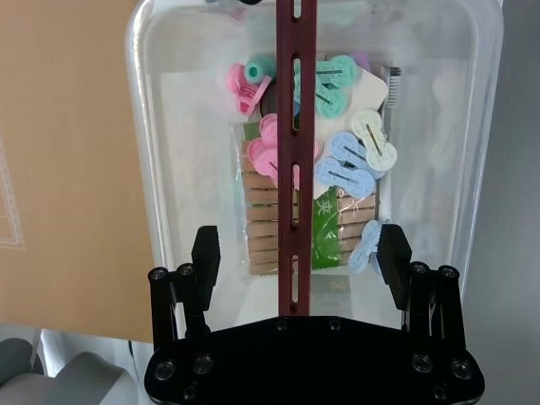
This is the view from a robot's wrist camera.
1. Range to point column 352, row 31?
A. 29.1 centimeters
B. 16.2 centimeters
A. 29.1 centimeters
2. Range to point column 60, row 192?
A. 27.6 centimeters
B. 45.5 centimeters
B. 45.5 centimeters
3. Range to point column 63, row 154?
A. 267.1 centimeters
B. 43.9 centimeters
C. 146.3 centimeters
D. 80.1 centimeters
B. 43.9 centimeters
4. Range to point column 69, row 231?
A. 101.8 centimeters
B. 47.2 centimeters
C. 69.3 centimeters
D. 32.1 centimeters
B. 47.2 centimeters
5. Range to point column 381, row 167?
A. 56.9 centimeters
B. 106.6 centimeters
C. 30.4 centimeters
C. 30.4 centimeters
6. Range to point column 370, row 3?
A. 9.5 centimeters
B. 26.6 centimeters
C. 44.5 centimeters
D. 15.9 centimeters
B. 26.6 centimeters
